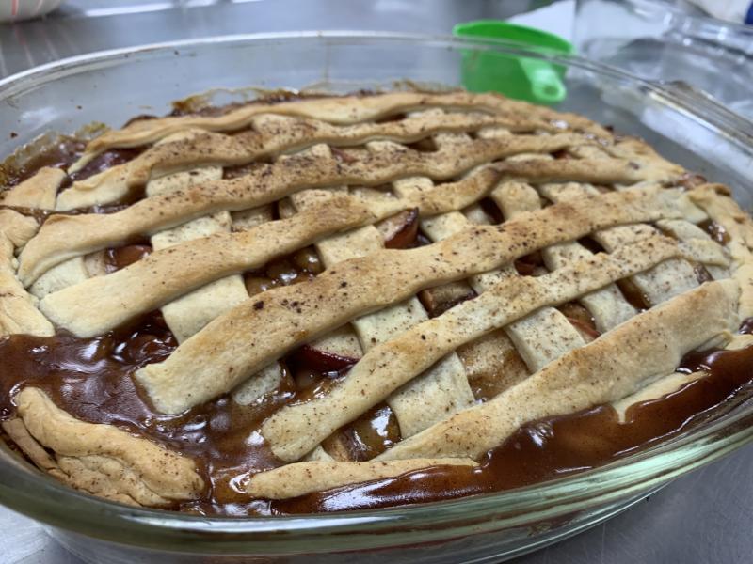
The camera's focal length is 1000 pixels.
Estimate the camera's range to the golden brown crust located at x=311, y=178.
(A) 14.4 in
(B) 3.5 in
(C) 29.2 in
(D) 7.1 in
A
